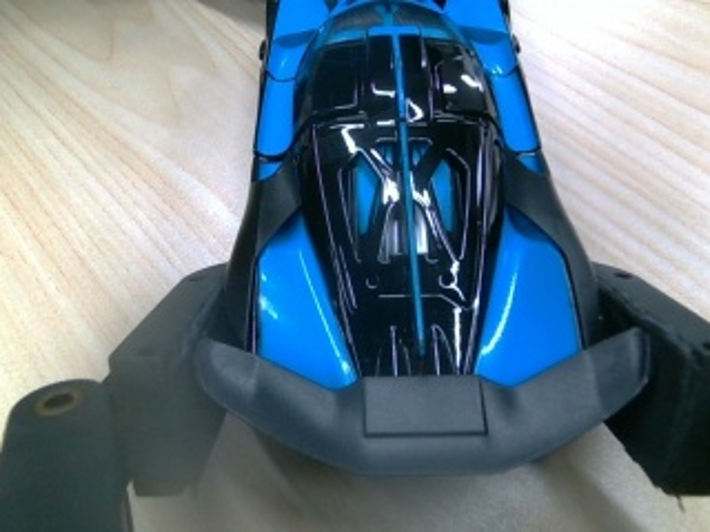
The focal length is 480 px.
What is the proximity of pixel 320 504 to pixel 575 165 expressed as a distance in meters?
0.11

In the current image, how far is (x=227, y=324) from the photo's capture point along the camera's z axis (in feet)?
0.25

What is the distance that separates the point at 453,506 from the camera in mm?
90

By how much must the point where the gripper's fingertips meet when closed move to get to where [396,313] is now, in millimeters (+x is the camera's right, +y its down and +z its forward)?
(-4, 0, -43)

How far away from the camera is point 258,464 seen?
0.09 meters

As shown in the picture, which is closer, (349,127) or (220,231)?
(349,127)

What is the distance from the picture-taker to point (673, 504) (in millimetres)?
87

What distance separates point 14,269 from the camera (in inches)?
4.67

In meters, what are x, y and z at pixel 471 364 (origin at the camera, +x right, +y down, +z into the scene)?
(0.016, 0.014, 0.066)

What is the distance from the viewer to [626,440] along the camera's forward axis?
7.4 cm

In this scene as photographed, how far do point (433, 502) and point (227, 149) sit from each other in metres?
0.10

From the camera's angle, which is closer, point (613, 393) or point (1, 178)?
point (613, 393)

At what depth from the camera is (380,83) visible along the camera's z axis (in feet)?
0.32

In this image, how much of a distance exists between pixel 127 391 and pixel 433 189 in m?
0.05

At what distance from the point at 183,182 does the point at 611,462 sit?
120mm

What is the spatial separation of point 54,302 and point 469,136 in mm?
101

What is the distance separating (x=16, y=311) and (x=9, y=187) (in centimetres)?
4.1

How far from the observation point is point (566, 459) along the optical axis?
0.306 ft

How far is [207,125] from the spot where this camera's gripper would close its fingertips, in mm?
77

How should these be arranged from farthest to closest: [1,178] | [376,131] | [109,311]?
1. [1,178]
2. [109,311]
3. [376,131]

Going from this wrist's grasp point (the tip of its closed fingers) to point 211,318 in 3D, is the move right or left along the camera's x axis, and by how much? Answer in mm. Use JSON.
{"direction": "left", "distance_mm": 32}

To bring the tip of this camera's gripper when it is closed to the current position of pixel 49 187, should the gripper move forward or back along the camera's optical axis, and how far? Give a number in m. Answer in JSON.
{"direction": "forward", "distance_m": 0.019}

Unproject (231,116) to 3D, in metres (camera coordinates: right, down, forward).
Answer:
(-0.037, -0.045, 0.144)

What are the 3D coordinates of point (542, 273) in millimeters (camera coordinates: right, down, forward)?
(28, 1, 72)

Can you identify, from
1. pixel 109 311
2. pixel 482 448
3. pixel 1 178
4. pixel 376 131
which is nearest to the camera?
pixel 482 448

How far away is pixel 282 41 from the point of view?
0.12 meters

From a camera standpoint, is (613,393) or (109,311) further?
(109,311)
